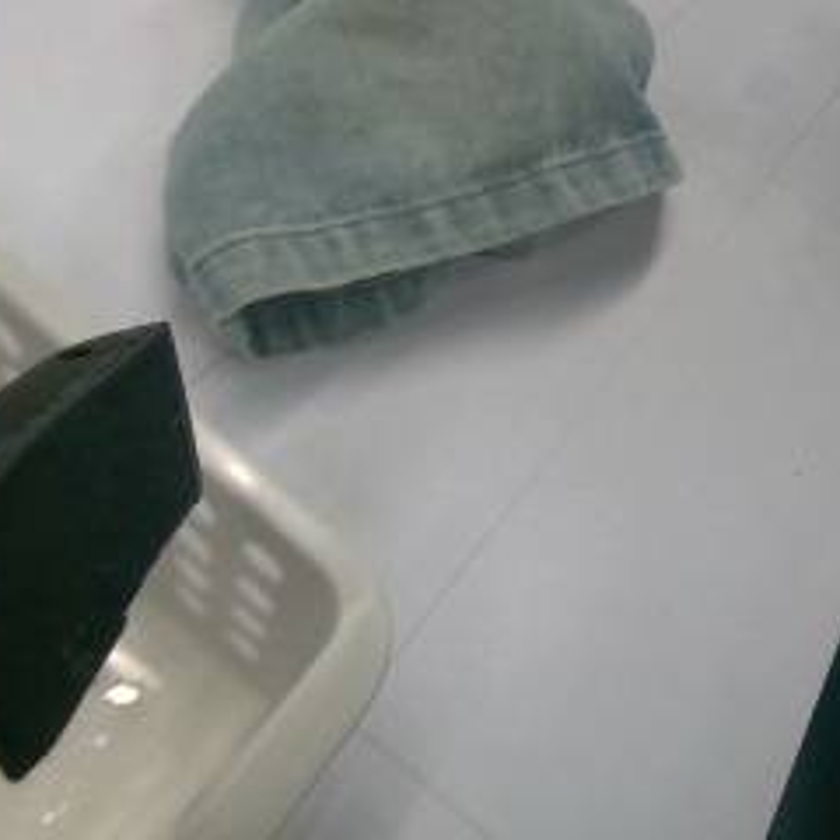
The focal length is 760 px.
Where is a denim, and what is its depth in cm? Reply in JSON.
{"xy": [407, 131], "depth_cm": 21.8}
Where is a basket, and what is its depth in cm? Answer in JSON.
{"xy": [239, 680], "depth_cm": 17.5}
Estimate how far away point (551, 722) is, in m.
0.198
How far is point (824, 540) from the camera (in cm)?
25.9
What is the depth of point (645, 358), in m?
0.274
